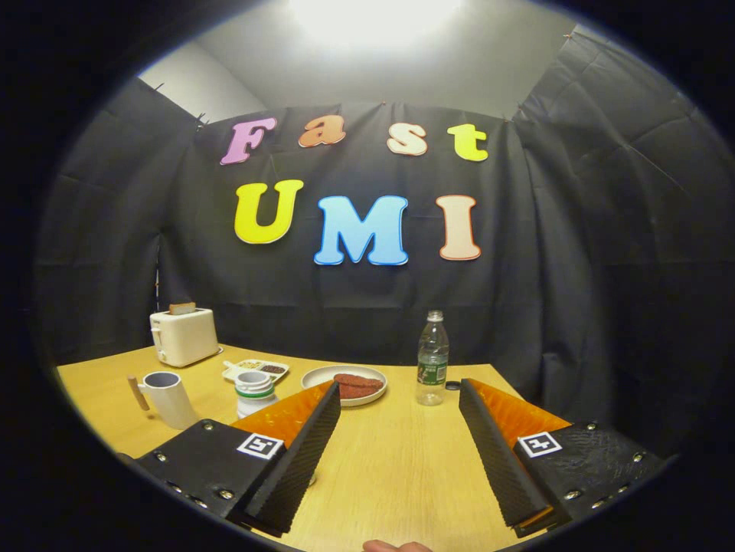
### Compute the depth of the spot at pixel 335,284 in camera coordinates.
[A] 35.7 inches
[B] 18.1 inches
A

### Please estimate how far the spot at pixel 383,123 lies from the spot at pixel 371,271.
[A] 31.3 inches
[B] 50.3 inches
A

### I want to know how far the spot at pixel 216,374 is from the camera.
[A] 21.2 inches
[B] 44.1 inches
[C] 92.0 inches
A

### What's the 3D distance the spot at pixel 341,348 to the spot at pixel 436,186?
[A] 14.8 inches
[B] 31.5 inches
[C] 7.0 inches
B

### Find the distance between the spot at pixel 371,271 and the camera.
[A] 23.6 inches
[B] 53.6 inches
[C] 35.5 inches
C

### Estimate the real-world distance between the spot at pixel 216,374 and the spot at pixel 554,152.
[A] 30.0 inches
[B] 42.2 inches
[C] 59.3 inches
C

